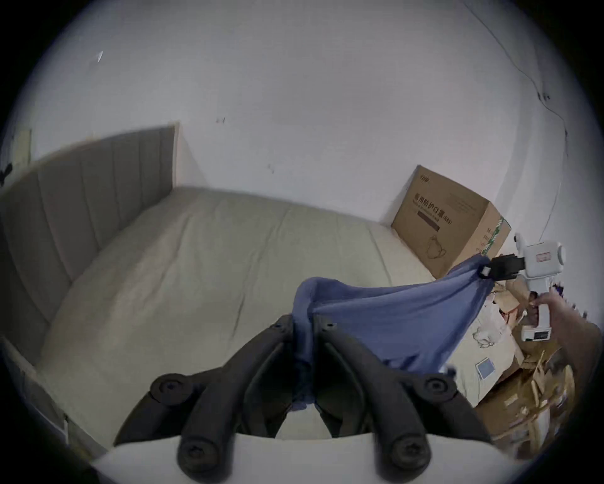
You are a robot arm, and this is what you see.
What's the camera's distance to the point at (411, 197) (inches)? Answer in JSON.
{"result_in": 41.9}

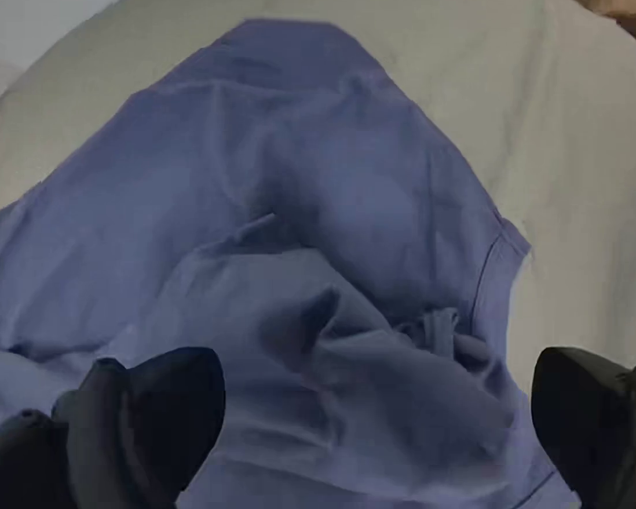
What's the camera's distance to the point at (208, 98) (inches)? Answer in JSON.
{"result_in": 10.9}

